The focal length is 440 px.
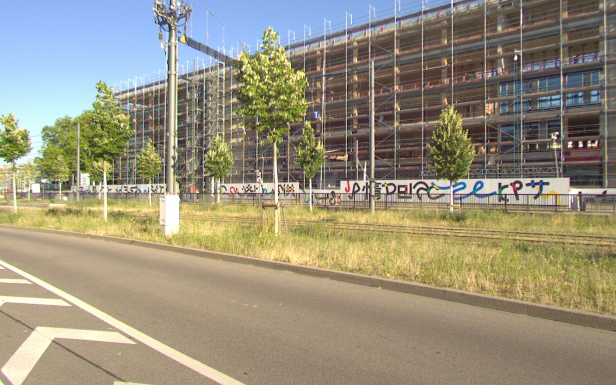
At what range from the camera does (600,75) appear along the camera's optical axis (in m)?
37.8

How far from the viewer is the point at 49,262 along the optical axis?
30.4 ft

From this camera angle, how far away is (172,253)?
1014cm

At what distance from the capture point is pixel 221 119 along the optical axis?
66.7 metres

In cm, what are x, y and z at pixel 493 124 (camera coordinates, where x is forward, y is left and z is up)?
(4173, -1743, 630)

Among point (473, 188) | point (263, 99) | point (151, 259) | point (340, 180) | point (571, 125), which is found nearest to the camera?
point (151, 259)

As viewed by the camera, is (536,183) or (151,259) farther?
(536,183)

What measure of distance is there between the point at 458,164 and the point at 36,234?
67.1ft

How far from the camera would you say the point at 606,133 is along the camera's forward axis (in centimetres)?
3763

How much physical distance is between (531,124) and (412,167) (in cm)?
1195

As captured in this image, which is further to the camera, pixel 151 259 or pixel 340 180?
pixel 340 180

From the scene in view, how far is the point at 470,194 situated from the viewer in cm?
3727

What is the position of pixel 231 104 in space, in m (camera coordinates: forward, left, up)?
(65.14, 11.52, 12.83)

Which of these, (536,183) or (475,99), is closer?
(536,183)

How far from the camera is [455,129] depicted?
2452 centimetres

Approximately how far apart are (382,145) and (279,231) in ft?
161

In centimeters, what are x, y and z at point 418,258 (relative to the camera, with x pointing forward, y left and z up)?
(891, -223, -130)

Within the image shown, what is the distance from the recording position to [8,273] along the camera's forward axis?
7943 millimetres

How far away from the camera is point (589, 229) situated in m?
17.6

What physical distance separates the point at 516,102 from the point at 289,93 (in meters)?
36.5

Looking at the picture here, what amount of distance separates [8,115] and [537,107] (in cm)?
4151

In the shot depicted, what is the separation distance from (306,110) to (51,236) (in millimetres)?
9997

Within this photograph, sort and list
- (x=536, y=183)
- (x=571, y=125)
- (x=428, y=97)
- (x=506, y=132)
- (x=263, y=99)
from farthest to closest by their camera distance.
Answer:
(x=428, y=97) > (x=571, y=125) > (x=506, y=132) > (x=536, y=183) > (x=263, y=99)
